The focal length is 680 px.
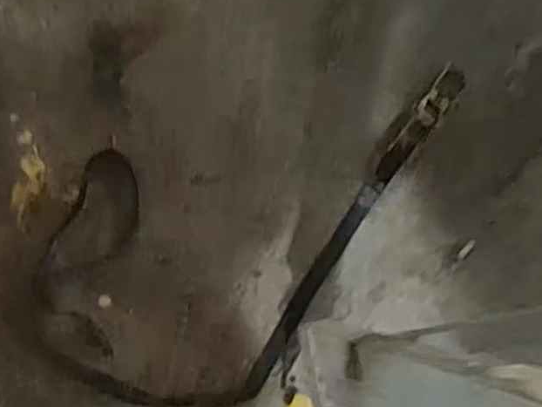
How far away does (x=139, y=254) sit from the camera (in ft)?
2.941

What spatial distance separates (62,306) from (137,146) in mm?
237

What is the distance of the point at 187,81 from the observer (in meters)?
0.934

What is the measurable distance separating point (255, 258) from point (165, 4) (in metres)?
0.361

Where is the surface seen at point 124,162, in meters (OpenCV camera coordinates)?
(-0.195, -0.054, 0.889)

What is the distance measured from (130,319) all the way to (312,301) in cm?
25.3

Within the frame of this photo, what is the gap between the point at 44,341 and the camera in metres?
0.862

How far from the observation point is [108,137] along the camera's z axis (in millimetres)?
900

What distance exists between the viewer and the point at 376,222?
3.156ft

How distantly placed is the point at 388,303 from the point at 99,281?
0.402 meters

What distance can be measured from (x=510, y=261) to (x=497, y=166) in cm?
13.5

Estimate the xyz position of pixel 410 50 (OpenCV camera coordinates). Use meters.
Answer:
(0.186, -0.204, 0.975)

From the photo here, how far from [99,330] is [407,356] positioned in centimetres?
46.7

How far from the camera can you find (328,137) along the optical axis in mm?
955

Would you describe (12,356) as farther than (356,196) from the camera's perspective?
No

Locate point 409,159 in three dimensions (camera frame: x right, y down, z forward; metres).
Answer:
(0.184, -0.058, 0.959)

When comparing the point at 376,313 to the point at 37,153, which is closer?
the point at 37,153

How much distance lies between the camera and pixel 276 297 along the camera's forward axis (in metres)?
0.931

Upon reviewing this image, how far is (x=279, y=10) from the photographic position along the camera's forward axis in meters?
0.957

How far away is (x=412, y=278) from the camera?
97.5 centimetres
